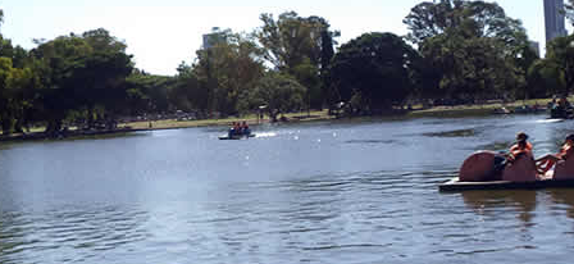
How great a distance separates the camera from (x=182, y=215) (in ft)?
69.5

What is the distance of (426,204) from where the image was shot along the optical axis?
19037mm

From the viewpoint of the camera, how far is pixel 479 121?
67.3 meters

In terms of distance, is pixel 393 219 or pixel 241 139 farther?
pixel 241 139

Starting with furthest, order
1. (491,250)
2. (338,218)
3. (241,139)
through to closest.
(241,139)
(338,218)
(491,250)

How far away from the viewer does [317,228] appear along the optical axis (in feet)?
55.7

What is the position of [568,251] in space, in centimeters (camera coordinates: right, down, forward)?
(466, 199, 1233)

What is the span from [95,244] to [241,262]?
4.94 m

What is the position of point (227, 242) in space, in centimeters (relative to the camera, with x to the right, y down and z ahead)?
(-122, 231, 1620)

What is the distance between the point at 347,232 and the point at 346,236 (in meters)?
0.45

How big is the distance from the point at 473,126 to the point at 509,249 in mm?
46966

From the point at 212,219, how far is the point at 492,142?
23.4m

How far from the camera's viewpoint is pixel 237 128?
67.1 meters

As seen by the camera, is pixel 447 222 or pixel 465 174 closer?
pixel 447 222

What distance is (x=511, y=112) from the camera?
254 feet

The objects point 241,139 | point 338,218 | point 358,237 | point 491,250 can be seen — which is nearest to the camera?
point 491,250

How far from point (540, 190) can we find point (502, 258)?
7.63 m

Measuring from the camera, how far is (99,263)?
1521cm

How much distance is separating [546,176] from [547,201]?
235cm

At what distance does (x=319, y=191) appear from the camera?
24166mm

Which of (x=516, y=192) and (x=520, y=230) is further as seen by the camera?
(x=516, y=192)

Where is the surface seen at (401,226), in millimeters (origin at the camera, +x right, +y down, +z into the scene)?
(2457, 2007, 16142)

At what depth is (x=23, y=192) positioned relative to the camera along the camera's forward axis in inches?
1250
